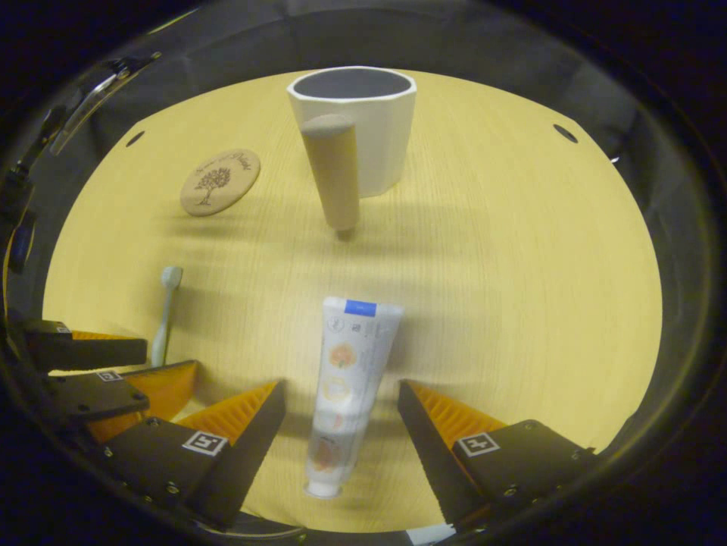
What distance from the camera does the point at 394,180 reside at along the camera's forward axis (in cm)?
17.7

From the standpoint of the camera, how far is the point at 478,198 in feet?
0.591

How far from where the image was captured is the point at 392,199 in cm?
18.0

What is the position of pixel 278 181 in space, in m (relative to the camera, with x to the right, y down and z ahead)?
(-0.072, -0.091, 0.188)

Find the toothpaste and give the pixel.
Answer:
[348,379]

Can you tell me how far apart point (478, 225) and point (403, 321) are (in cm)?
10.2

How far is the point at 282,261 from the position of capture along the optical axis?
0.167 m

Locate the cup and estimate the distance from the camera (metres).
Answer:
(363, 129), 0.109 metres

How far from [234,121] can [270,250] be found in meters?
0.236

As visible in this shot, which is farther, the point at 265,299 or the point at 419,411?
the point at 265,299

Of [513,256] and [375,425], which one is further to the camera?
[513,256]

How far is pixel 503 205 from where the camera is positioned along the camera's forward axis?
178 millimetres

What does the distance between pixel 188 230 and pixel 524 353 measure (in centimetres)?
30.4

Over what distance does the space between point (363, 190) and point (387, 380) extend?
5.95 inches

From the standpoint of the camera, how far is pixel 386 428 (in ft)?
0.436

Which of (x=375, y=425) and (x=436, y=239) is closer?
(x=375, y=425)

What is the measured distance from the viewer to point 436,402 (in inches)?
4.41

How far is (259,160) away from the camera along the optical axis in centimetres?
19.6

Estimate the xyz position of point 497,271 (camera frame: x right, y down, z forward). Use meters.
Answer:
(0.100, -0.002, 0.162)
